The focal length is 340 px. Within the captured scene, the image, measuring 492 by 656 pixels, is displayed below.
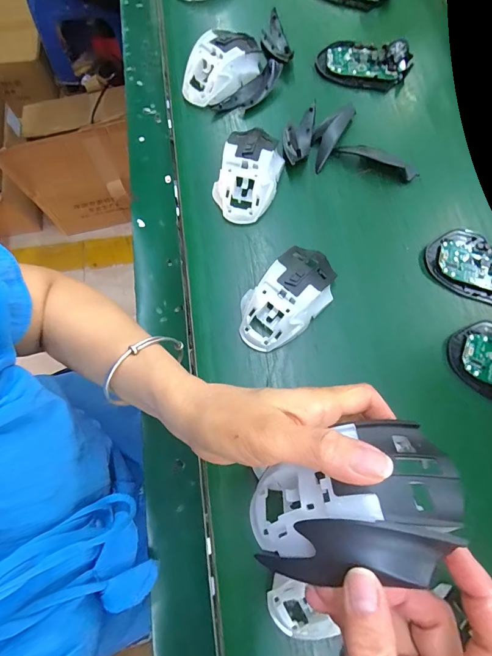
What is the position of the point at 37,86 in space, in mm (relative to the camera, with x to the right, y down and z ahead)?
(-693, -803, 1139)

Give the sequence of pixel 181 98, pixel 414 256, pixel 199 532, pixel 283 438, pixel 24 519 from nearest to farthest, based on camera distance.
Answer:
pixel 283 438 → pixel 24 519 → pixel 199 532 → pixel 414 256 → pixel 181 98

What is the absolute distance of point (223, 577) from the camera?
294 mm

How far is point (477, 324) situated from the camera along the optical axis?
0.346 m

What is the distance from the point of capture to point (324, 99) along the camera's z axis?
42.3 cm

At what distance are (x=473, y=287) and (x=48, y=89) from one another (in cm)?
142.2

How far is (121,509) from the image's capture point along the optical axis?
0.270 metres

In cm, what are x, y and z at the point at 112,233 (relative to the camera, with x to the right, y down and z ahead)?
(-46.5, -32.9, 119.4)

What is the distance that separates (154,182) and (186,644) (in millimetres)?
438

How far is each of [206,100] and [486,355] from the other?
419 millimetres

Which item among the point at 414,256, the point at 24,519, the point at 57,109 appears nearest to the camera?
the point at 24,519

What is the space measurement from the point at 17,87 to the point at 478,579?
1591 mm

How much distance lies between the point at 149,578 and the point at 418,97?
1.928 ft

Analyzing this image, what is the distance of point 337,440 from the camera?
0.158 m

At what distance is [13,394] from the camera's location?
0.207 meters

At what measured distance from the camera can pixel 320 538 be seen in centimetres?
16.8

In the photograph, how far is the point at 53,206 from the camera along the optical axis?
1002mm

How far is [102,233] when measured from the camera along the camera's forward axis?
3.891 feet

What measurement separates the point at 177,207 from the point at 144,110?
5.45 inches

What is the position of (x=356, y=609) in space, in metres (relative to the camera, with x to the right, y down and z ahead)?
(0.048, 0.123, 0.150)

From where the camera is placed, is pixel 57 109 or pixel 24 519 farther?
pixel 57 109

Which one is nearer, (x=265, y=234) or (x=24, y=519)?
(x=24, y=519)
